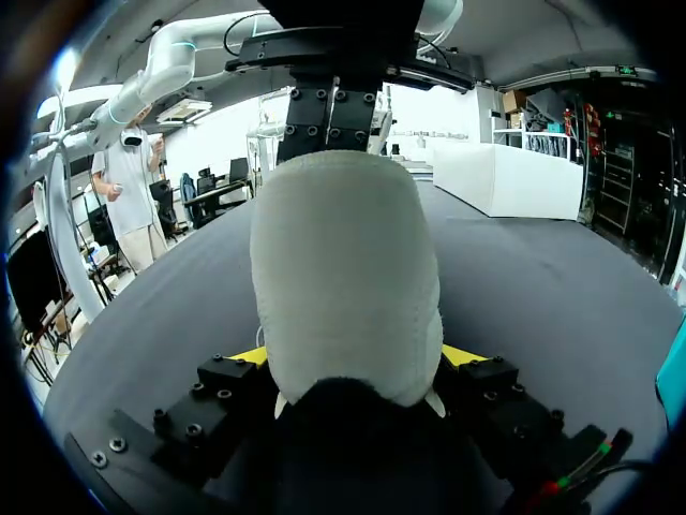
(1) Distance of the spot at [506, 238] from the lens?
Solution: ~285 millimeters
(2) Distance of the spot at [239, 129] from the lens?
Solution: ~3847 millimeters
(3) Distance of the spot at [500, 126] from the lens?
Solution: ~3433 millimeters
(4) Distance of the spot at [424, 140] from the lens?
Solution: ~3413 millimeters
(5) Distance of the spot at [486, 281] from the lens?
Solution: ~199 millimeters
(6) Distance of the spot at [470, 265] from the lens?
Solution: ~228 millimeters
